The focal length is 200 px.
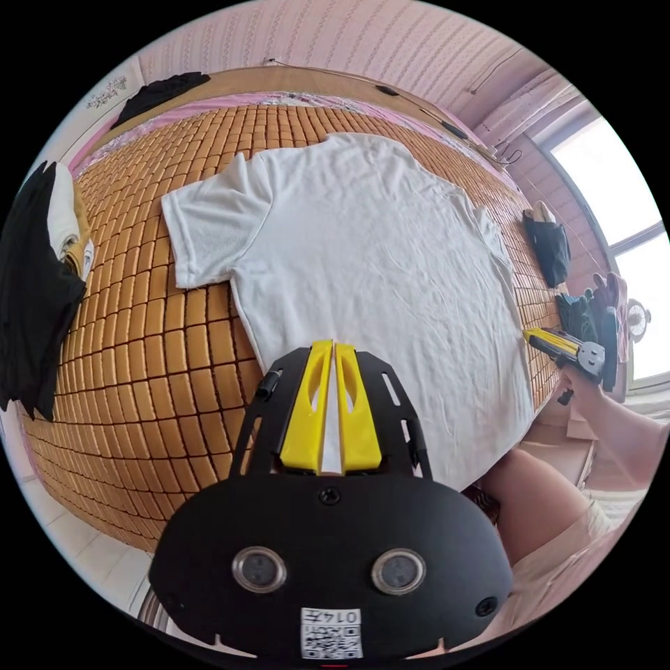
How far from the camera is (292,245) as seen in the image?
0.631 feet

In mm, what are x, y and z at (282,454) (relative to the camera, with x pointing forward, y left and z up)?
(60, 20, -40)

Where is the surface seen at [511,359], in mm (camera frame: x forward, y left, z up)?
(272, -312, -33)

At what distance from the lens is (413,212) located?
0.847ft

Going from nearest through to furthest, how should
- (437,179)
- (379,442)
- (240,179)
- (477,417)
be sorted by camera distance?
(379,442) < (240,179) < (477,417) < (437,179)

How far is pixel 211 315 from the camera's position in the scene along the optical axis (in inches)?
6.30

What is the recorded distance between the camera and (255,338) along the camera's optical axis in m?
0.16

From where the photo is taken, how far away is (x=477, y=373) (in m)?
0.24

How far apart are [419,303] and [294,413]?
203mm

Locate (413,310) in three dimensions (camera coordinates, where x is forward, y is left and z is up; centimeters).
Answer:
(22.0, -8.8, 3.5)

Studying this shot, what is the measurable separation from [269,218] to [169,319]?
15.1 cm

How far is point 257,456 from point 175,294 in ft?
0.61

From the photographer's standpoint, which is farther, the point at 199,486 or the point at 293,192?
the point at 293,192

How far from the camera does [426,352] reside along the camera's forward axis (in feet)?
0.71

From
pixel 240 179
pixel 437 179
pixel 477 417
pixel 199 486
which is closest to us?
pixel 199 486

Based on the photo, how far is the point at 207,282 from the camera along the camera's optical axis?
163 mm

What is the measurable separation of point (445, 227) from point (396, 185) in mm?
110

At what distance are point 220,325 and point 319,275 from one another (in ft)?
0.36

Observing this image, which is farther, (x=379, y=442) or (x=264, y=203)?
(x=264, y=203)

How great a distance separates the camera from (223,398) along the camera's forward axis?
0.15 meters

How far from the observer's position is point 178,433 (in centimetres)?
13.4

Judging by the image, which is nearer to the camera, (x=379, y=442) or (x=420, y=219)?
(x=379, y=442)

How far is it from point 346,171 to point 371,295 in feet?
0.70
